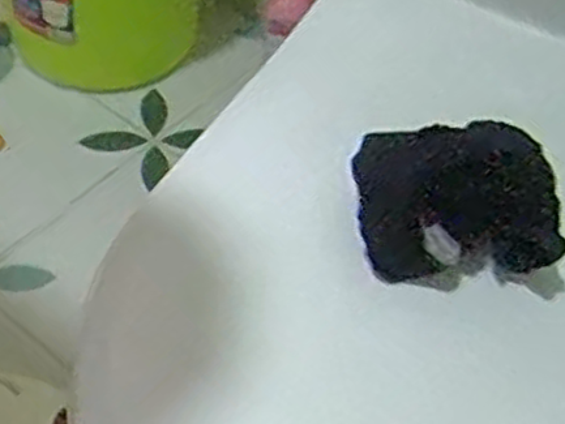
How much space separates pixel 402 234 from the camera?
482mm

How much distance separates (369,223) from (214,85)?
79.4 cm

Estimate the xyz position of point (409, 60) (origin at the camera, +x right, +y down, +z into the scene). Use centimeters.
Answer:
(11.2, -13.5, 80.5)

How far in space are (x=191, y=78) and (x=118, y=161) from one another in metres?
0.20

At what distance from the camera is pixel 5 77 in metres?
1.20

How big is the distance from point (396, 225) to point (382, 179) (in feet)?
0.08

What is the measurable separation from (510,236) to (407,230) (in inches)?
2.05

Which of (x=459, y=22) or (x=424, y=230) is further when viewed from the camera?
(x=459, y=22)

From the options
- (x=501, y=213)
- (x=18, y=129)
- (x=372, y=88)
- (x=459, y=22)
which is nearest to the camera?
(x=501, y=213)

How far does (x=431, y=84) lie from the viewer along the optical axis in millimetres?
806

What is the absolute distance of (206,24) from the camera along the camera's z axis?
1.24 m

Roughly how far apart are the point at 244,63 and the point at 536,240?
801mm

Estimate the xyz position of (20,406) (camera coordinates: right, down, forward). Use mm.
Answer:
(-252, 187, 840)

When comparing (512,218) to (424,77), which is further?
(424,77)

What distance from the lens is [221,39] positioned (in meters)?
1.23

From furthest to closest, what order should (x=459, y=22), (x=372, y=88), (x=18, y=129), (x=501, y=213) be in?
(x=18, y=129), (x=372, y=88), (x=459, y=22), (x=501, y=213)

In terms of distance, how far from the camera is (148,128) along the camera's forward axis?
116.2 cm

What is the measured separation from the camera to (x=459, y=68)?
2.518 ft

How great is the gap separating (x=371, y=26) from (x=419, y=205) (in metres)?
0.38

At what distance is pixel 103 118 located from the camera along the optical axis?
3.810 ft

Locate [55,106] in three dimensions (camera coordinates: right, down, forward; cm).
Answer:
(-30.4, -14.2, 117.5)

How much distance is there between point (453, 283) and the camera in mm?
485

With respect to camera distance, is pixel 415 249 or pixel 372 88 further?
pixel 372 88
